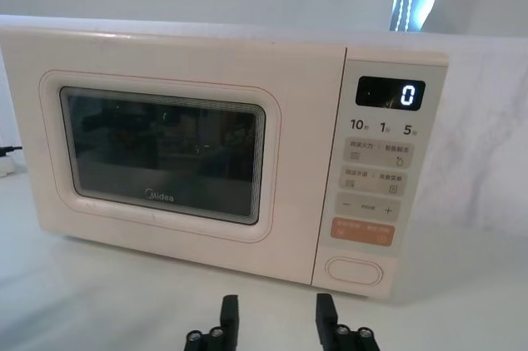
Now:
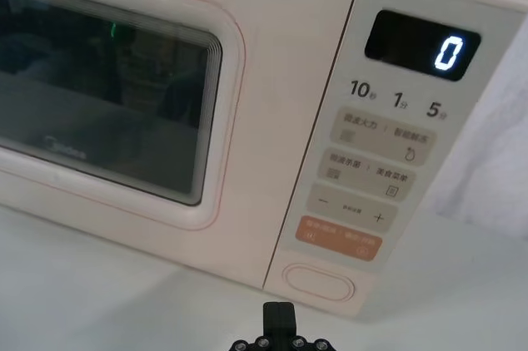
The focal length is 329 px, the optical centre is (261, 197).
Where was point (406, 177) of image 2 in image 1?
[401, 177]
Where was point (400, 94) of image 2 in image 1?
[383, 123]
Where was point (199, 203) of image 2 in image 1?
[257, 221]
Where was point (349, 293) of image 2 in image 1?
[378, 276]
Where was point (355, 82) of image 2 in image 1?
[353, 121]
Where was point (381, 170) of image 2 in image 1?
[382, 176]
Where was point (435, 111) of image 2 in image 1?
[408, 130]
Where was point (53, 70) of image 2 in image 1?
[154, 143]
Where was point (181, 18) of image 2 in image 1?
[238, 99]
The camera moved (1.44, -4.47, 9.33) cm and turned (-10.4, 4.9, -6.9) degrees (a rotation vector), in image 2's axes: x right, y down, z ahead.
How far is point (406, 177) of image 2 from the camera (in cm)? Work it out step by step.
Match in image 1: (401, 177)
Lens distortion: small
Without the rotation = (401, 177) rotated by (10.4, -4.9, 6.9) degrees = (377, 133)
Disparity in y = 133 - 177 = -44 px
Pixels from centre = 133 - 197 = -64 px
Depth = (focal length × move down - pixels from centre × move ahead) / disparity = (329 × (-4.47) - (-64) × 9.33) / (-44) = (-1470.63 - (-597.12)) / (-44) = -873.51 / (-44) = 19.9 cm
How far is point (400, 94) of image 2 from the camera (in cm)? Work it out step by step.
Match in image 1: (383, 123)
Lens distortion: small
Without the rotation = (383, 123) rotated by (10.4, -4.9, 6.9) degrees = (369, 75)
Disparity in x = 369 - 400 = -31 px
Pixels from centre = 369 - 261 = 108 px
Depth = (focal length × move right - pixels from centre × move ahead) / disparity = (329 × 1.44 - 108 × 9.33) / (-31) = (473.76 - 1007.64) / (-31) = -533.88 / (-31) = 17.2 cm
